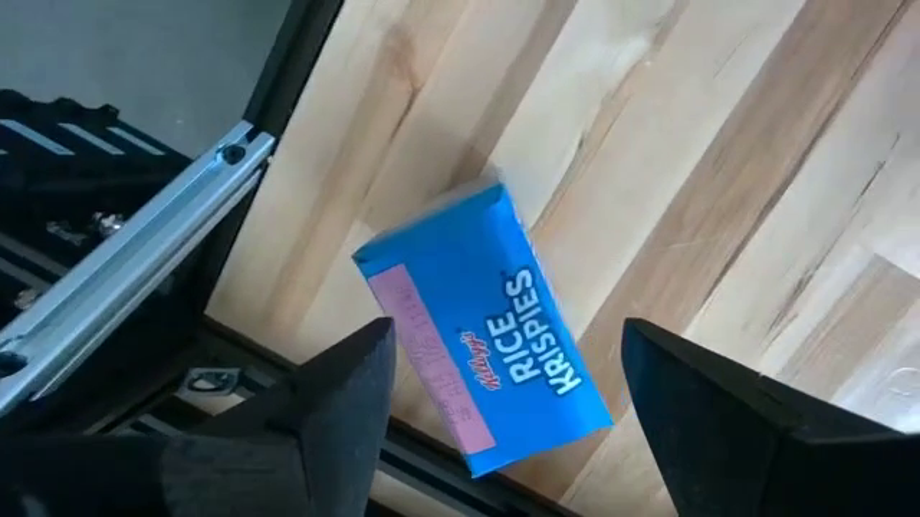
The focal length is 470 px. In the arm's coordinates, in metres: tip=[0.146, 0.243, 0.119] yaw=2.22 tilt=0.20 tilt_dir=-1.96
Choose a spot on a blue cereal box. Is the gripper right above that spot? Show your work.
Blue cereal box: at (452, 272)
Where the gripper would land: (513, 331)
Error right in the picture ≈ -0.016 m
Error up in the picture ≈ 0.014 m
Picture right, in the arm's axes = (cos(yaw), sin(yaw)) = (cos(2.22), sin(2.22)) = (-0.605, 0.797)
Picture up, in the arm's axes = (-sin(yaw), cos(yaw)) = (-0.797, -0.605)
Move = error right × picture right + error up × picture up = -0.016 × (-0.605, 0.797) + 0.014 × (-0.797, -0.605) = (-0.001, -0.021) m
Target = tip + move = (0.146, 0.243) + (-0.001, -0.021) = (0.145, 0.222) m
Distance to move = √((-0.001)² + (-0.021)²) = 0.021 m
Lined up (within 0.02 m)? 0.021 ≥ 0.02, so no
